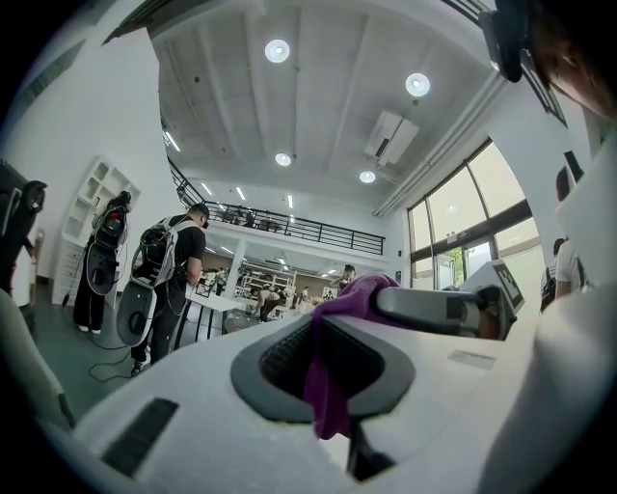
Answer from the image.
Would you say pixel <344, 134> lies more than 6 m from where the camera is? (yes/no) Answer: No.
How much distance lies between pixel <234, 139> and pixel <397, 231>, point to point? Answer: 7.56 m.
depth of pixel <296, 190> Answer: 6.07 m.
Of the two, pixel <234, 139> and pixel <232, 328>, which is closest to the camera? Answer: Pixel <232, 328>.
